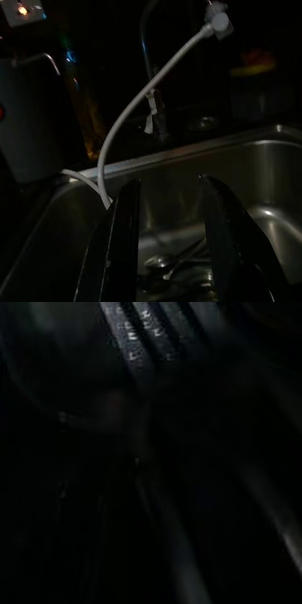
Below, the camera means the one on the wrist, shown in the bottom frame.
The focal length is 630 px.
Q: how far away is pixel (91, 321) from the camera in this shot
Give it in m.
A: Approx. 0.128 m
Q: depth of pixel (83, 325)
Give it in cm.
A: Approx. 12.9 cm
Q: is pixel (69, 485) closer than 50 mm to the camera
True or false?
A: False
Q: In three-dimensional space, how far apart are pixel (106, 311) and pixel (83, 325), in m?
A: Approx. 0.006 m
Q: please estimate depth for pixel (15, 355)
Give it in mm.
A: Approx. 137 mm
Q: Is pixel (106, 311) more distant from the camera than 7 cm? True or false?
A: True
